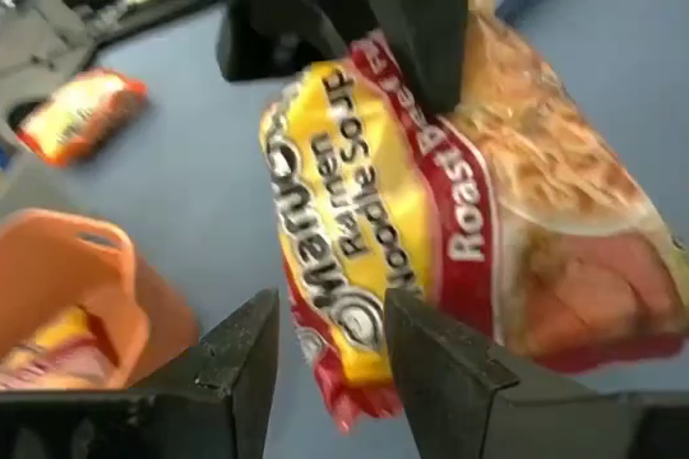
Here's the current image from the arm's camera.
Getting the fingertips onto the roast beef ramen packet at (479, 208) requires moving 3.6cm right, 2.6cm up and 0.3cm forward.
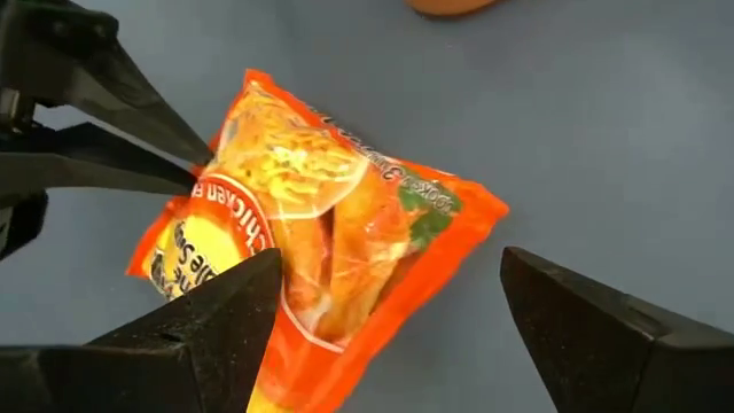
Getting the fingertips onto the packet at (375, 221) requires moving 0.7cm left, 1.2cm up and 0.7cm forward.
